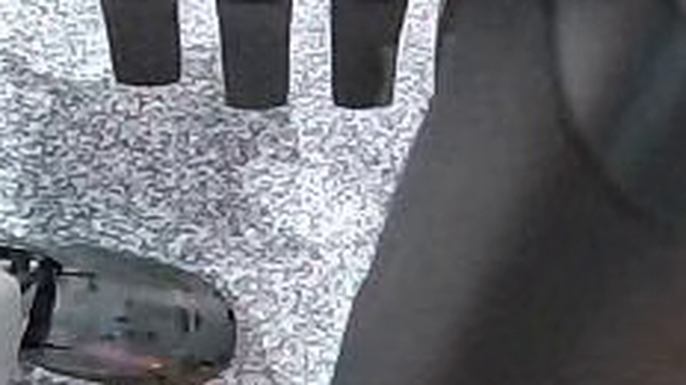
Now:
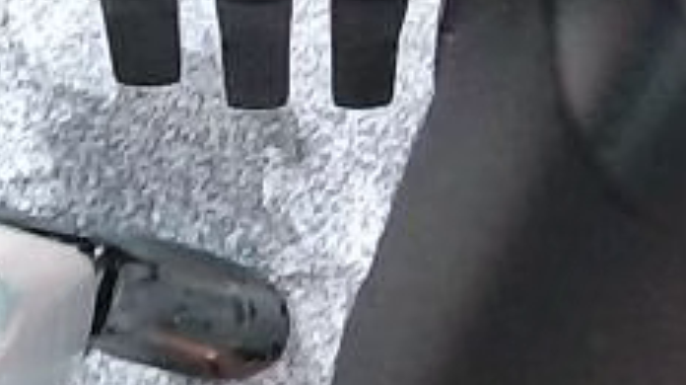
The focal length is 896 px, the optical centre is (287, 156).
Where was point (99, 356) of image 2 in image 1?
[38, 372]
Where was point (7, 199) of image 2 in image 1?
out of view
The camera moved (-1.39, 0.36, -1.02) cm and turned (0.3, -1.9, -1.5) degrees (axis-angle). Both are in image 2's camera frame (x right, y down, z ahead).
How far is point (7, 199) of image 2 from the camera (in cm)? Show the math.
In image 1: out of view, so can't triangulate
Depth ≈ 46.5 cm
